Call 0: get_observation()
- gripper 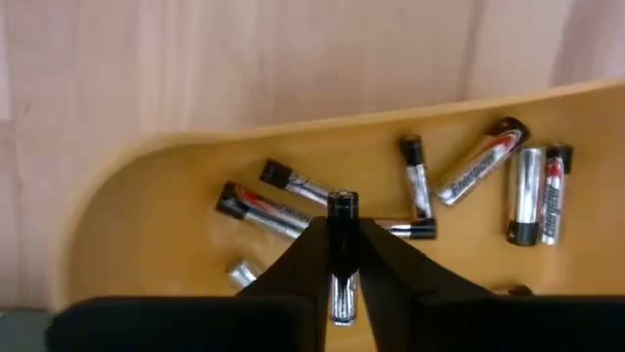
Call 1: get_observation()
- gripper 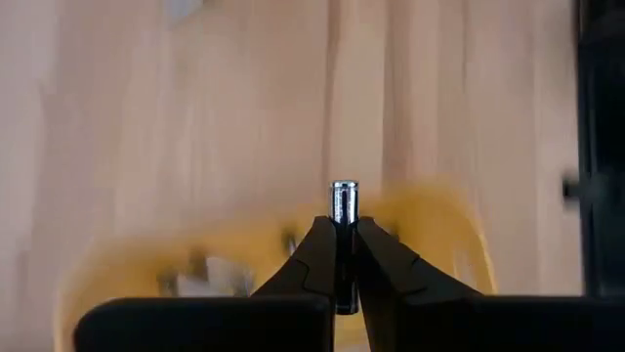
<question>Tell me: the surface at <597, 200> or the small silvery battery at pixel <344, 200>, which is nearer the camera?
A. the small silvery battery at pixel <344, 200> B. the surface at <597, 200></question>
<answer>A. the small silvery battery at pixel <344, 200></answer>
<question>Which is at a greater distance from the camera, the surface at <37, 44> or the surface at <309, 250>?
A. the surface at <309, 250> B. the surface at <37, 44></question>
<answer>B. the surface at <37, 44></answer>
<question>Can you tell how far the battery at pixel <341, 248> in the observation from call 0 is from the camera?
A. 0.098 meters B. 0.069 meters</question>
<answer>A. 0.098 meters</answer>
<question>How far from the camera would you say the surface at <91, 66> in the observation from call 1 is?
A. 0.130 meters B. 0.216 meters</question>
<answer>B. 0.216 meters</answer>
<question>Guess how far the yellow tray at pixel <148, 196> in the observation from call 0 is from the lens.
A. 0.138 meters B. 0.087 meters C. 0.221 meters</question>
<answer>A. 0.138 meters</answer>
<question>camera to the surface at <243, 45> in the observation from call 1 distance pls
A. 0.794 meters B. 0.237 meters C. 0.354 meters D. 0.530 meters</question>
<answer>B. 0.237 meters</answer>
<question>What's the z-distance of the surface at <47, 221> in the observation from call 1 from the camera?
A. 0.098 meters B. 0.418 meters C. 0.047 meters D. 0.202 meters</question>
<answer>D. 0.202 meters</answer>
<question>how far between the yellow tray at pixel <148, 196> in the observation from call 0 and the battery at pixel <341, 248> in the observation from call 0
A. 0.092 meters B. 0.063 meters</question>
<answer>A. 0.092 meters</answer>
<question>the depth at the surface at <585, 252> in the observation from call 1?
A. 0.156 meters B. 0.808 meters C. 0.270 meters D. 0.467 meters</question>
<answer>C. 0.270 meters</answer>
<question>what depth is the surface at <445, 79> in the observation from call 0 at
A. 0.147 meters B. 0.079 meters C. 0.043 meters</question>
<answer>A. 0.147 meters</answer>
